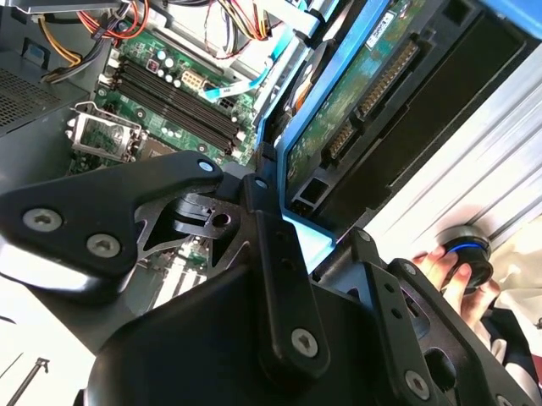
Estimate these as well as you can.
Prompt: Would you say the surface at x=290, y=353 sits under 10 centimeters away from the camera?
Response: yes

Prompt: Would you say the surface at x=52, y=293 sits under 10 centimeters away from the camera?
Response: yes

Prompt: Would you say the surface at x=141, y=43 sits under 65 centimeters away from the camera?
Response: yes

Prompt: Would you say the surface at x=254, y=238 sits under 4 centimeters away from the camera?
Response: no

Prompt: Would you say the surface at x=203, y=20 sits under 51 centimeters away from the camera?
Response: yes

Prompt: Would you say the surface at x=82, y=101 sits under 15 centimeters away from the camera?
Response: no

